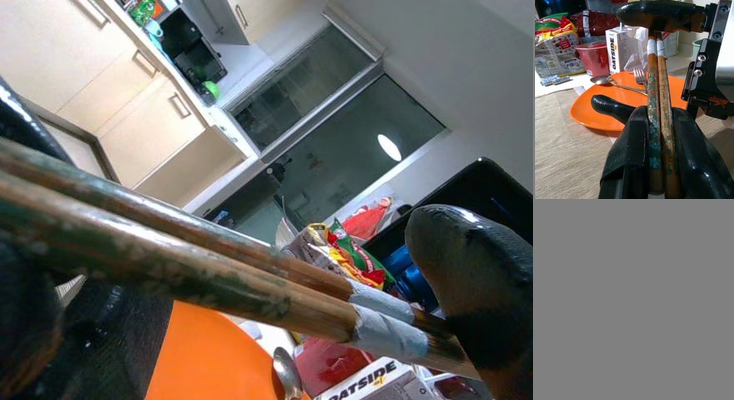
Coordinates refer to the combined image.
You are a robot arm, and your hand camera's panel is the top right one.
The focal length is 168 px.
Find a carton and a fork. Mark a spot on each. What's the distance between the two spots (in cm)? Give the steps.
Carton: pixel (618, 47), depth ~ 41.7 cm
Fork: pixel (641, 76), depth ~ 41.6 cm
Difference across the image ~ 9.2 cm
Depth difference = 41.7 - 41.6 = 0.1 cm
Straight-line distance = sqrt(difference across the image**2 + depth difference**2) = sqrt(9.2**2 + 0.1**2) = 9.2 cm
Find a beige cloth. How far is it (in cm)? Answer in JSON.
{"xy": [547, 137], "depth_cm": 26.0}
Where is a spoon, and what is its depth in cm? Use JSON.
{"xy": [613, 83], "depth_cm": 39.6}
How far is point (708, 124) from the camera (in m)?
0.254
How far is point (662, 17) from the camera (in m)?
0.132
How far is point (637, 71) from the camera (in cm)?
42.5
